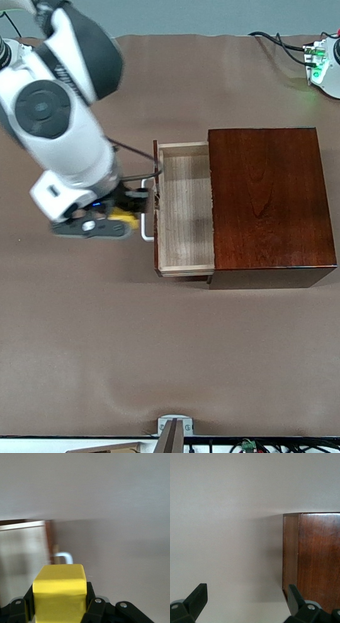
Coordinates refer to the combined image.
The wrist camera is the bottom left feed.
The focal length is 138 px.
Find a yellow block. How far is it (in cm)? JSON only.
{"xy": [60, 593], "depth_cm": 13.4}
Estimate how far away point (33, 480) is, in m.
0.456
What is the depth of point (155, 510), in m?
0.419
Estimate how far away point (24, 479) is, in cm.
45.9
